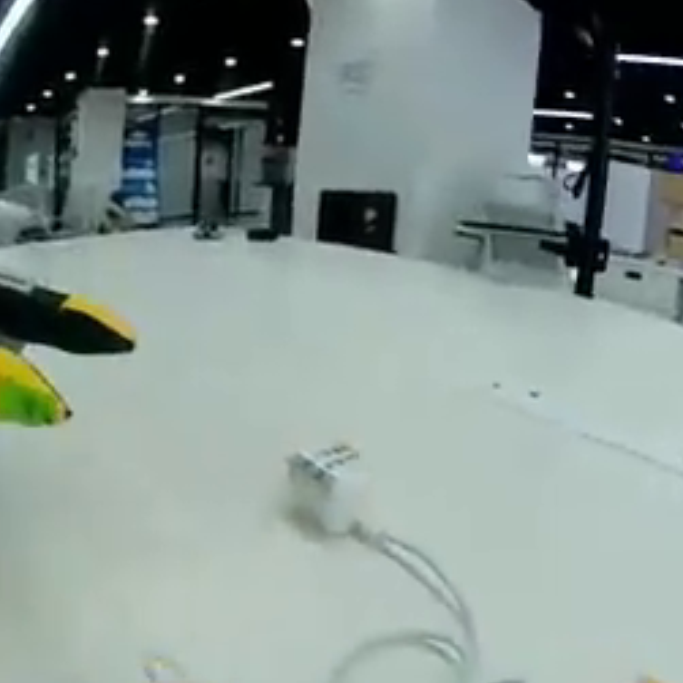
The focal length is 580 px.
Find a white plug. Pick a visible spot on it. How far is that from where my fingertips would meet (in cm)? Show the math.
Where the fingertips would meet: at (460, 651), depth: about 12.8 cm
White plug: at (327, 488), depth: about 26.9 cm
Ahead = object depth - fingertip depth = 26.9 - 12.8 = 14.1 cm
Right of the fingertips: about -5.1 cm
Down from the fingertips: about -2.1 cm
Straight-line distance = sqrt(ahead^2 + right^2 + down^2) = sqrt(14.1^2 + (-5.1)^2 + (-2.1)^2) = 15.1 cm
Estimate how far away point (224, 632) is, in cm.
21.0
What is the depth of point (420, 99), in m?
2.56
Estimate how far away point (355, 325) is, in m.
0.67
